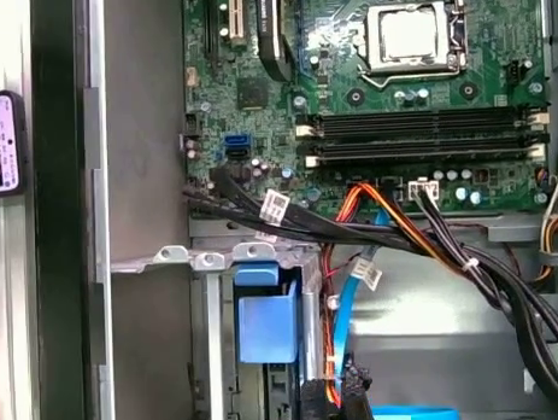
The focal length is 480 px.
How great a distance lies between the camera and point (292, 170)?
0.33 meters

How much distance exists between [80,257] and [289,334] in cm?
8.5

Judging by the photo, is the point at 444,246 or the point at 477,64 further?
the point at 477,64

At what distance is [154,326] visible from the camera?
0.28 m

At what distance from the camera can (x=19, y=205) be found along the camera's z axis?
381mm

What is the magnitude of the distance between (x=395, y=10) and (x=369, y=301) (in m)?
0.20

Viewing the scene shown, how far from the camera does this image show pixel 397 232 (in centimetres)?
27.4

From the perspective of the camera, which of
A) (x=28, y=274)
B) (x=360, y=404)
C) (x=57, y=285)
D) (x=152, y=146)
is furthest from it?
(x=28, y=274)

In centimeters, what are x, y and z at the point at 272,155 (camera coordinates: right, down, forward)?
(-0.4, -3.8, 33.0)

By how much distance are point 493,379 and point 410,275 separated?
0.09 m

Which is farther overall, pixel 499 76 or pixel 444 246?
pixel 499 76

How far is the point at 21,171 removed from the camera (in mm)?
365

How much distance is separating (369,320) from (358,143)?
12.5 centimetres

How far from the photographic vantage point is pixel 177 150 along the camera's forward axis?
32.5cm

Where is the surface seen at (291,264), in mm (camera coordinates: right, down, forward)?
(5, 22, 194)

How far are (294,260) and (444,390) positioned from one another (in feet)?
0.63

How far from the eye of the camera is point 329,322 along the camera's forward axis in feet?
0.88

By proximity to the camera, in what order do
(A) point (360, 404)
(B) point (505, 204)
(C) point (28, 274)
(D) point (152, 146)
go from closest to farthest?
(A) point (360, 404) → (D) point (152, 146) → (B) point (505, 204) → (C) point (28, 274)

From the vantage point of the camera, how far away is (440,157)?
0.29 metres

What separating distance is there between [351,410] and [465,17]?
0.28 metres

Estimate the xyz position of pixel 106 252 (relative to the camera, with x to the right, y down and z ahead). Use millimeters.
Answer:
(-67, 17, 189)

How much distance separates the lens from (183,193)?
0.32 meters

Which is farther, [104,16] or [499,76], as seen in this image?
[499,76]
